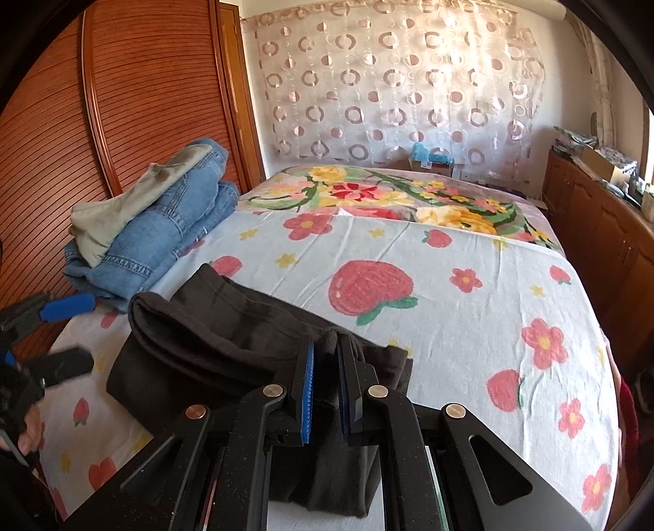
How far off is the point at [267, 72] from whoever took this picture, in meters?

roughly 1.587 meters

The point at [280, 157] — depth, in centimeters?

roughly 211.0 centimeters

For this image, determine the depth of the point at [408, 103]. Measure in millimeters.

roughly 1534 millimeters

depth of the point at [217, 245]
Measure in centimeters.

roughly 35.1 centimeters

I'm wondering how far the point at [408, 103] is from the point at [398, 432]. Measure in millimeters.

roughly 2063 millimeters

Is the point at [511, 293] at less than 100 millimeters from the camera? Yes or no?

no

